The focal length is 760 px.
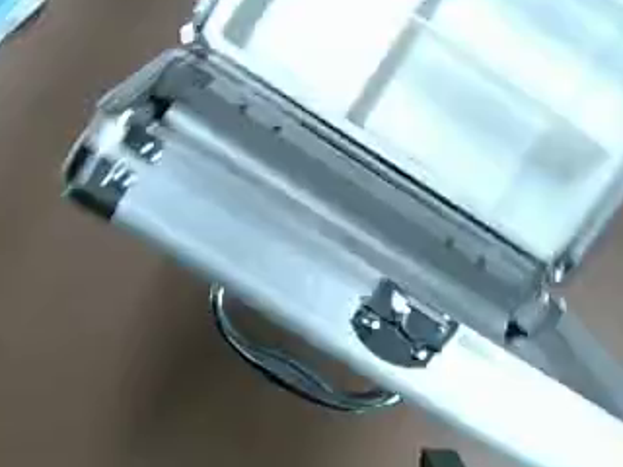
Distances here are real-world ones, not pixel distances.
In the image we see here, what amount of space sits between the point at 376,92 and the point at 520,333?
15.7 cm

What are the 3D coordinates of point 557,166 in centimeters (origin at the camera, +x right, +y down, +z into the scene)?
(14.3, -4.0, 45.5)

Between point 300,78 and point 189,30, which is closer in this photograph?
point 189,30

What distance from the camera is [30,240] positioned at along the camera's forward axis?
1.669ft

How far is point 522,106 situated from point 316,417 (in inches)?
10.46

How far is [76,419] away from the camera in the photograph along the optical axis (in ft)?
1.765

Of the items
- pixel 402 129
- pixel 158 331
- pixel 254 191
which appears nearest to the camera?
pixel 254 191

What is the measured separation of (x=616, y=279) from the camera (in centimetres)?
56.9

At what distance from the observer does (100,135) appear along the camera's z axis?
252 mm

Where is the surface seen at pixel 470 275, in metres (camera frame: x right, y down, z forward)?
(0.086, 0.023, 0.425)

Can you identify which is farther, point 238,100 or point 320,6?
point 320,6

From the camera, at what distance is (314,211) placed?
0.397m

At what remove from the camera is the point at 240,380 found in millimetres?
548

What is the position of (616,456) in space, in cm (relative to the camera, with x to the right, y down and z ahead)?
(11.3, 8.3, 29.3)

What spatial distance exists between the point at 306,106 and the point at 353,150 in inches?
1.38

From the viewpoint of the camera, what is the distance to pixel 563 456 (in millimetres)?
292

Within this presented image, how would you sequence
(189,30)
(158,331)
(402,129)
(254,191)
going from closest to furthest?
(254,191) < (189,30) < (402,129) < (158,331)

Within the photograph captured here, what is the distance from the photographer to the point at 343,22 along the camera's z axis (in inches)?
16.73

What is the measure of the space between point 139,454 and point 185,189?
34.9 centimetres

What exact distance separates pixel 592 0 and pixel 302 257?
0.266 m

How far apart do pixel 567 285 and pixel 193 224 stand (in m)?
0.379

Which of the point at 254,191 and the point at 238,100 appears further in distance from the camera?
the point at 238,100

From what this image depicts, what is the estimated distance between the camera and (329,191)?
0.403m
